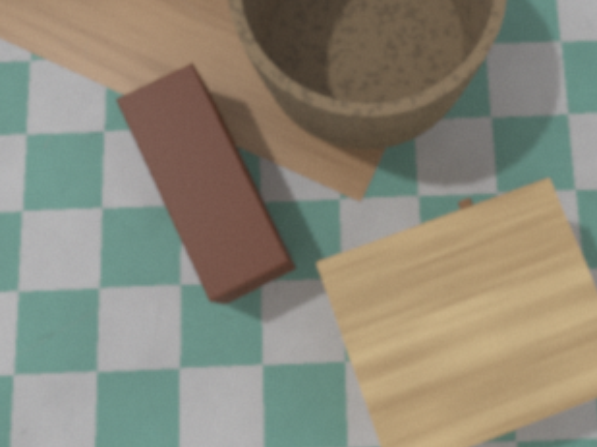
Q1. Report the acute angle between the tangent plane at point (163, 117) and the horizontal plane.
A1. about 0°

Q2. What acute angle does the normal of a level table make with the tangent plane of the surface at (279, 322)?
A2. about 90°

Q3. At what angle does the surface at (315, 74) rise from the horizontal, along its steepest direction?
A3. about 0°

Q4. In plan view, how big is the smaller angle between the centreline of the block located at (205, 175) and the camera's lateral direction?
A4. about 64°

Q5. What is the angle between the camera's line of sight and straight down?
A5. about 9°

